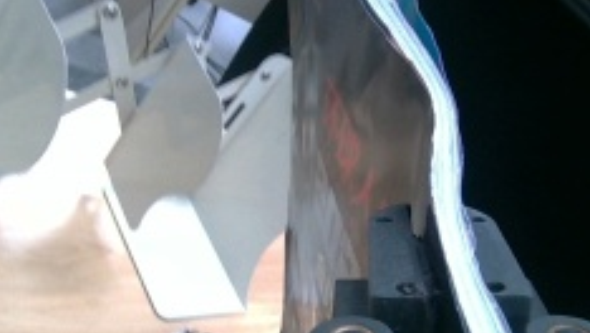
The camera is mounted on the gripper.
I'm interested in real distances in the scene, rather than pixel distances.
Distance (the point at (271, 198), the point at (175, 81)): 121 mm
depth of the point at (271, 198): 472 mm
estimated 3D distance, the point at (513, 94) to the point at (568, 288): 507 mm
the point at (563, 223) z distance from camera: 1234 mm
